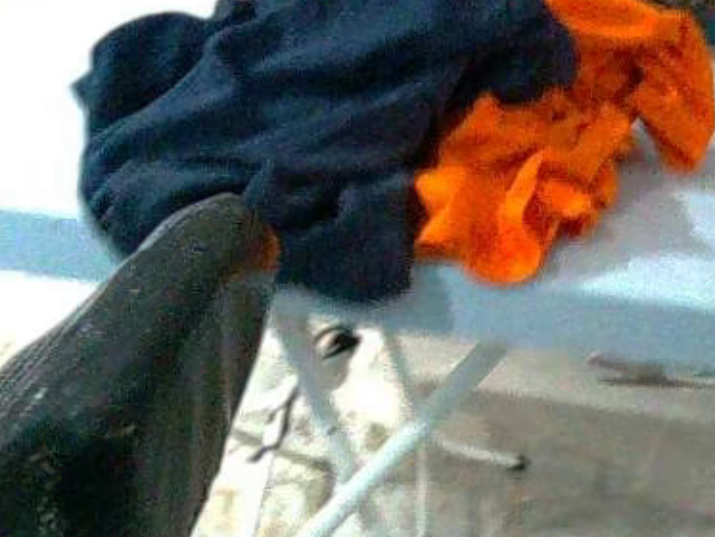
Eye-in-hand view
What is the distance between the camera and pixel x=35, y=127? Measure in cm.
44.8 centimeters
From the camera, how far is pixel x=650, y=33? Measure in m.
0.468 meters
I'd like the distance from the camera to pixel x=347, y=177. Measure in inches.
13.3 inches
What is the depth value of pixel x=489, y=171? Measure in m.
0.374 meters
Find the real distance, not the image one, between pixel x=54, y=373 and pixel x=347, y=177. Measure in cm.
27.7 centimeters
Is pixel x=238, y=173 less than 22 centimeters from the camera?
no
